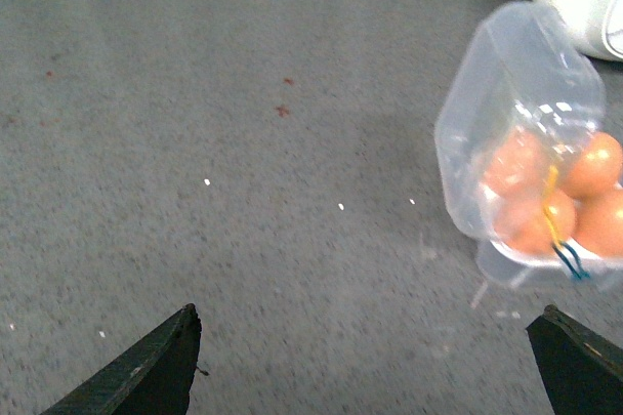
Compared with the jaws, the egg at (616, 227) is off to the right.
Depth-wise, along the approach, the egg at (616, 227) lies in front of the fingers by 11.7 cm.
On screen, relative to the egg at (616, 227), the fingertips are lower.
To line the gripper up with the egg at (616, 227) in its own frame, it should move 15.0 cm right and 3.9 cm down.
